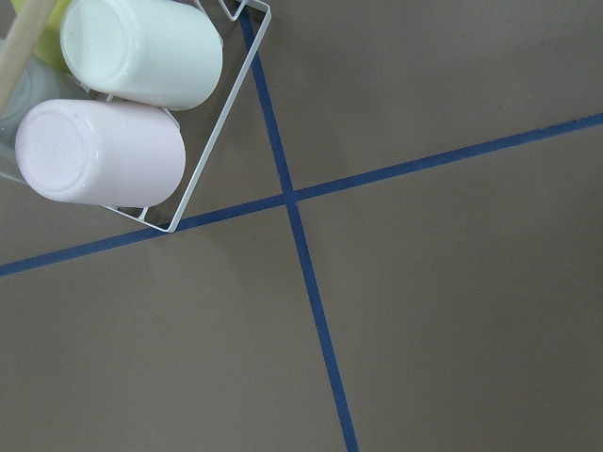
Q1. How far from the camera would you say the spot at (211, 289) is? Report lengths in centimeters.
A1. 39.4 cm.

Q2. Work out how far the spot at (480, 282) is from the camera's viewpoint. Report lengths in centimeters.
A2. 38.5 cm.

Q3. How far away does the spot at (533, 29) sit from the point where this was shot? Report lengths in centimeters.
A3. 39.9 cm.

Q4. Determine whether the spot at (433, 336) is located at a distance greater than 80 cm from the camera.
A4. No.

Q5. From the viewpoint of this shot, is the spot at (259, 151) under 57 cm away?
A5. Yes.

